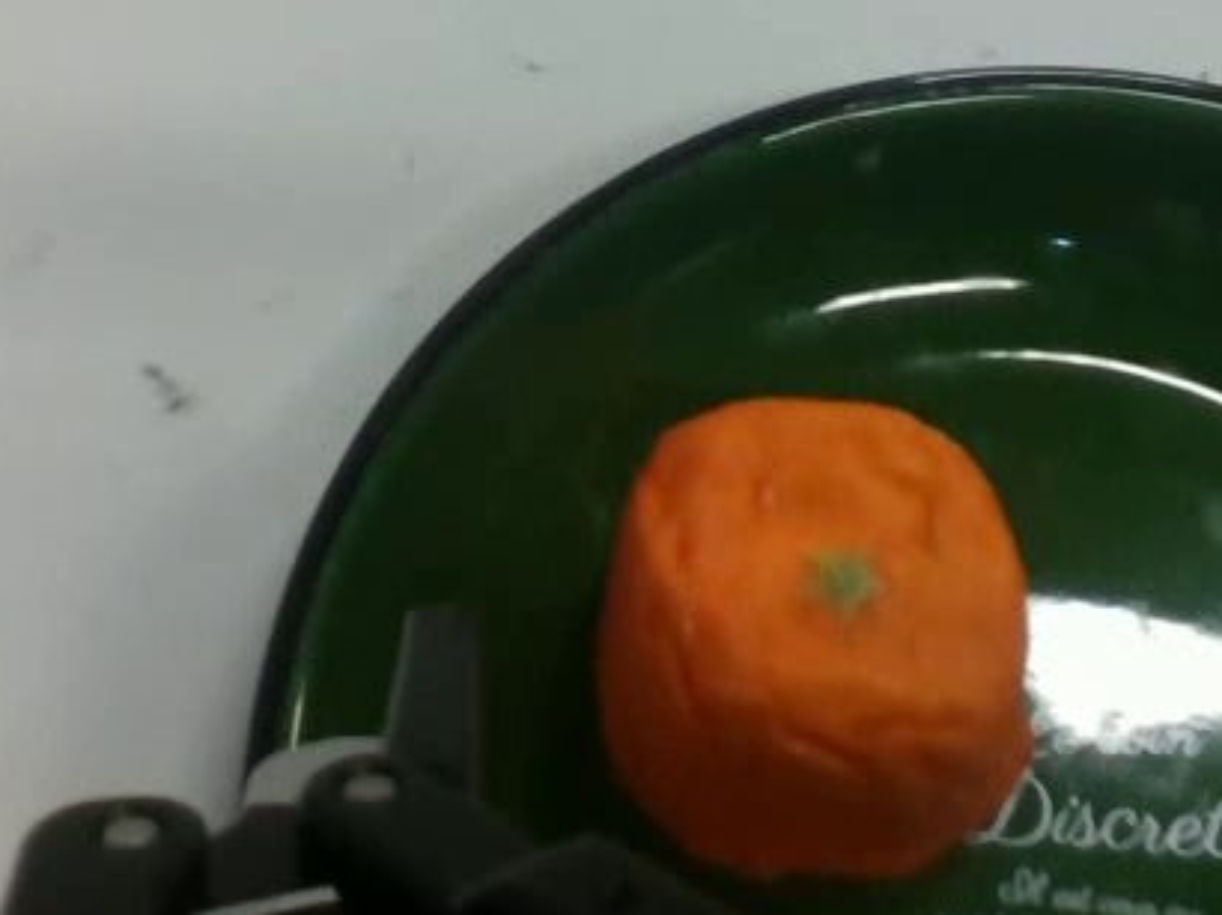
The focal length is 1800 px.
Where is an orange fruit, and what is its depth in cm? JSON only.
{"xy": [818, 633], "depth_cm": 22.3}
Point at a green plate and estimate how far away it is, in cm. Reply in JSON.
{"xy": [526, 385], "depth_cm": 26.3}
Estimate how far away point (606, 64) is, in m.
0.317
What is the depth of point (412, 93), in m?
0.315
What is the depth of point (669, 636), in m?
0.226
